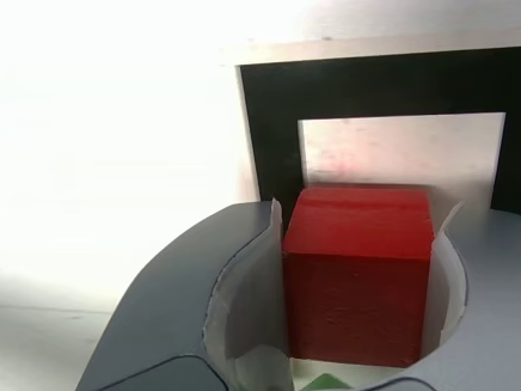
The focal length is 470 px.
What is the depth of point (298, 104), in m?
0.15
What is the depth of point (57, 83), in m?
0.16
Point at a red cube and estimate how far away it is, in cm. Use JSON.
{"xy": [357, 273], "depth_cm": 12.1}
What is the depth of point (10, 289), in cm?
22.9
